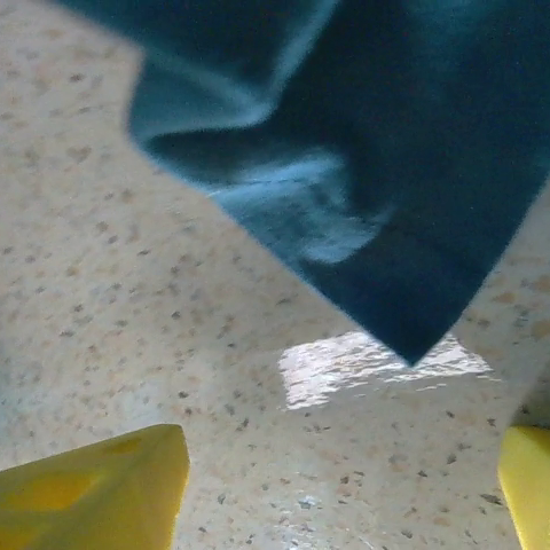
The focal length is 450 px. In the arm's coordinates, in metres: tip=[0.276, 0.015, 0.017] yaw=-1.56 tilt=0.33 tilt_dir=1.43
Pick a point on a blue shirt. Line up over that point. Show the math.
Blue shirt: pixel (405, 172)
Where the gripper would land: (356, 417)
Offset right in the image ≈ 0.009 m
Offset up in the image ≈ 0.055 m
Image right, in the arm's axes = (cos(yaw), sin(yaw)) = (cos(-1.56), sin(-1.56)) = (0.011, -1.000)
Image up, in the arm's axes = (-sin(yaw), cos(yaw)) = (1.000, 0.011)
Move = offset right × image right + offset up × image up = 0.009 × (0.011, -1.000) + 0.055 × (1.000, 0.011) = (0.055, -0.008) m
New position = tip + move = (0.276, 0.015) + (0.055, -0.008) = (0.331, 0.007) m
Length of the move = √(0.055² + (-0.008)²) = 0.056 m
Already lined up (within 0.02 m)? 0.056 ≥ 0.02, so no
